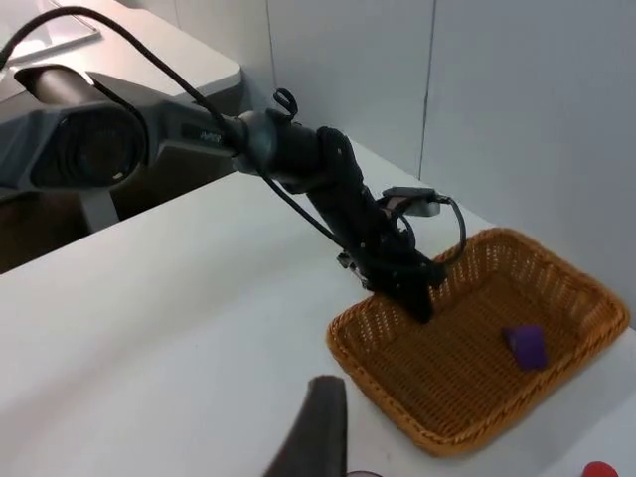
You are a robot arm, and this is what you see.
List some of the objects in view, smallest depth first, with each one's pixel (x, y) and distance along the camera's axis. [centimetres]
brown wicker basket: [451, 383], 66.9 cm
purple block: [526, 342], 67.8 cm

